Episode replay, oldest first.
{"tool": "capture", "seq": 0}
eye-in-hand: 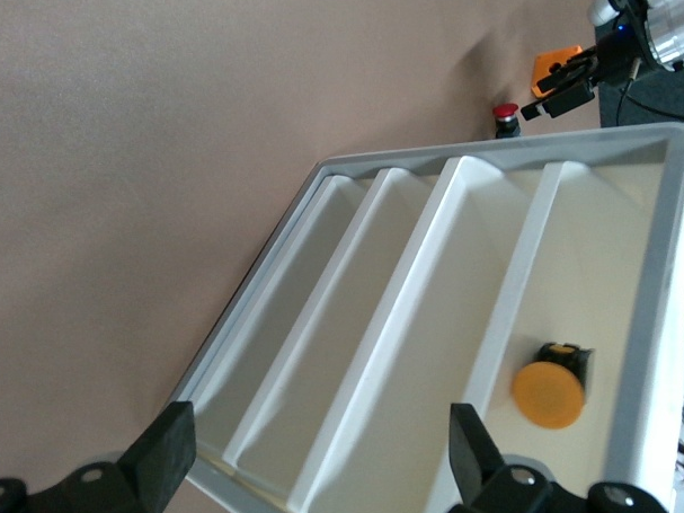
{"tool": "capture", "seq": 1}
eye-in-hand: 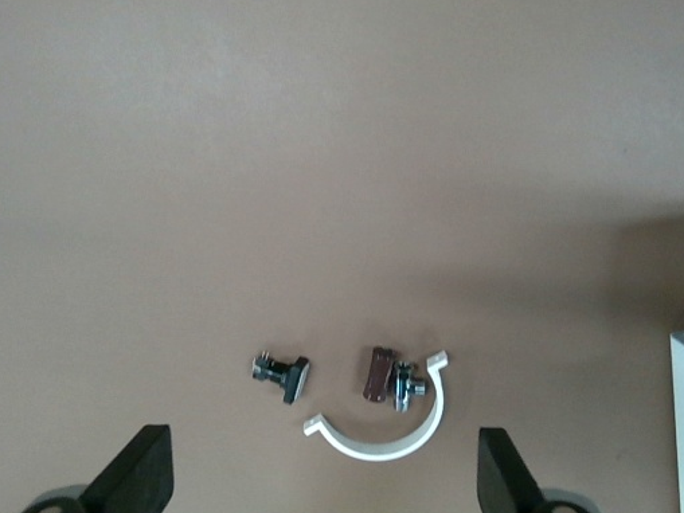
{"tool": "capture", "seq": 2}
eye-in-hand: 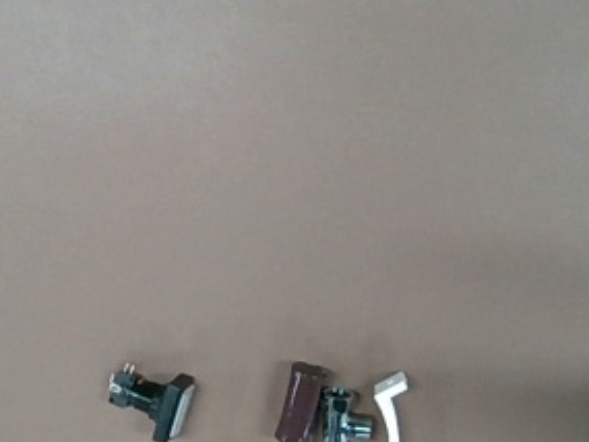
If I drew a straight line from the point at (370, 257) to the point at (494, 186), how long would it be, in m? 0.106 m
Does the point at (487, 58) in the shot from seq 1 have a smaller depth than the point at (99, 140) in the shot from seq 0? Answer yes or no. No
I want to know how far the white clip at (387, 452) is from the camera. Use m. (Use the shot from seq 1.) 0.653 m
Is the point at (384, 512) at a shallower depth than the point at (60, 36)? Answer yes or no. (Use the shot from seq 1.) No
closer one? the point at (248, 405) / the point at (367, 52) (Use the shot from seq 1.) The point at (367, 52)
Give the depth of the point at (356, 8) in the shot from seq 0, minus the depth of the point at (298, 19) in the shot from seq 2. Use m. -0.159 m
